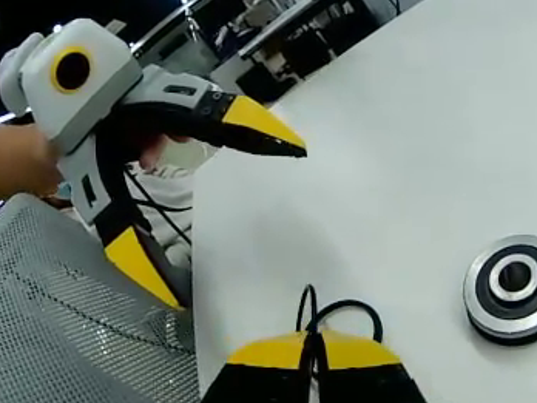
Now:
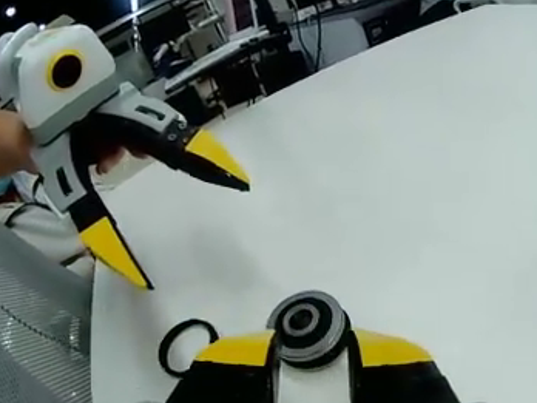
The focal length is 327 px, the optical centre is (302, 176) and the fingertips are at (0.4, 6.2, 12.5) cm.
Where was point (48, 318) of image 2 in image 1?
[138, 319]
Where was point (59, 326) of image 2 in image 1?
[152, 325]
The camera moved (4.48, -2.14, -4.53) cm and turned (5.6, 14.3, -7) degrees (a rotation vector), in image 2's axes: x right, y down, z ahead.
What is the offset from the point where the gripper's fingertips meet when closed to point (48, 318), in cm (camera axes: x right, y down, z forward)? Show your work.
Match in image 1: (138, 319)
Lens distortion: too large to triangulate
Depth ≈ 21.0 cm
Right of the camera ≈ -23.4 cm
Down from the camera ≈ 13.1 cm
From the fingertips = (right, down, depth) - fingertips = (-23.4, 13.1, 21.0) - (0.4, 6.2, 12.5) = (-23.8, 6.9, 8.5) cm
If I closed now, would that point be between the fingertips? no
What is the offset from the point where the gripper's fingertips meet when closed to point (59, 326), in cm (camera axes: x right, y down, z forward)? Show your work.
Match in image 1: (152, 325)
Lens distortion: too large to triangulate
Depth ≈ 21.4 cm
Right of the camera ≈ -22.4 cm
Down from the camera ≈ 13.8 cm
From the fingertips = (right, down, depth) - fingertips = (-22.4, 13.8, 21.4) - (0.4, 6.2, 12.5) = (-22.8, 7.6, 8.9) cm
If I closed now, would that point be between the fingertips? no
